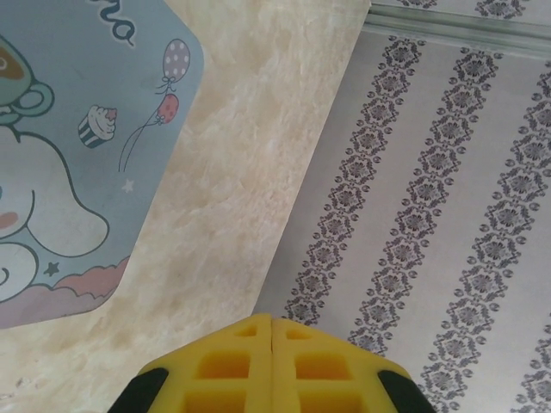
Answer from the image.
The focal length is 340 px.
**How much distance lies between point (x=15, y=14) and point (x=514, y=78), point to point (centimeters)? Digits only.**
72.5

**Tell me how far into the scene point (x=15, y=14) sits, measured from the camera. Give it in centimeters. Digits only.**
8.5

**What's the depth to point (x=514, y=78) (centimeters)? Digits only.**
58.6

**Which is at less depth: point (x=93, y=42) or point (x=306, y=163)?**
point (x=93, y=42)

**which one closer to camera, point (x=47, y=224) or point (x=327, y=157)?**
point (x=47, y=224)

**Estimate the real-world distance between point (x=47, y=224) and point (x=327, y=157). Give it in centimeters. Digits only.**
61.0

